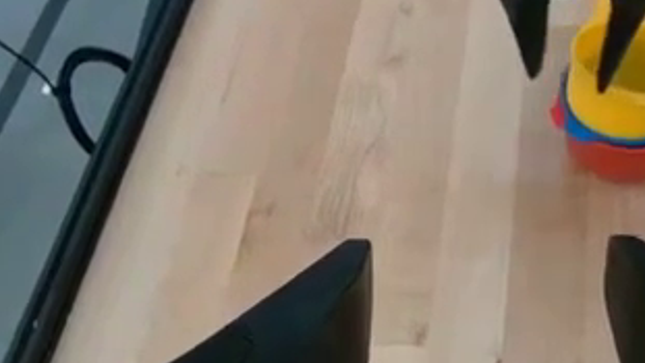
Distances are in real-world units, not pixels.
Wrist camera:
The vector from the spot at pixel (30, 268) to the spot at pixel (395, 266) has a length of 149.9 cm.
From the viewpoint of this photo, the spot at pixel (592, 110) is 38.0 cm away.
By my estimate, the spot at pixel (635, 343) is 8.8 cm from the camera.
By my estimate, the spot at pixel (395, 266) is 44.1 cm from the camera.
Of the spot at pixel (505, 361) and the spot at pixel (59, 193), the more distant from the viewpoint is the spot at pixel (59, 193).
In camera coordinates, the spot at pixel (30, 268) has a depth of 174.0 cm.
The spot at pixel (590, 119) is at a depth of 38.5 cm.
